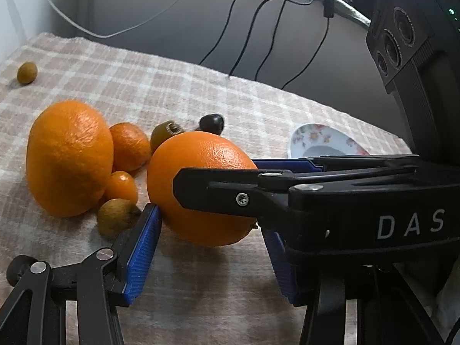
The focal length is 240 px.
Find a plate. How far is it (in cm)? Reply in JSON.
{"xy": [311, 140], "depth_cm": 25.7}
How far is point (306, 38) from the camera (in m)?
0.44
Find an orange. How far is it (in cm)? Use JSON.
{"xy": [69, 151], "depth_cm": 10.7}
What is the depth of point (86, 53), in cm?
27.3
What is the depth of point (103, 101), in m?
0.23
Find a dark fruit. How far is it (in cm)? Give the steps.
Position in the image: (212, 123)
Endpoints: (199, 120), (224, 126)
Apparent size = sqrt((224 - 199)**2 + (126 - 120)**2) = 26 px
Actual size ~ 2.5 cm
Depth = focal length * actual size / apparent size = 240 * 2.5 / 26 = 23.1 cm
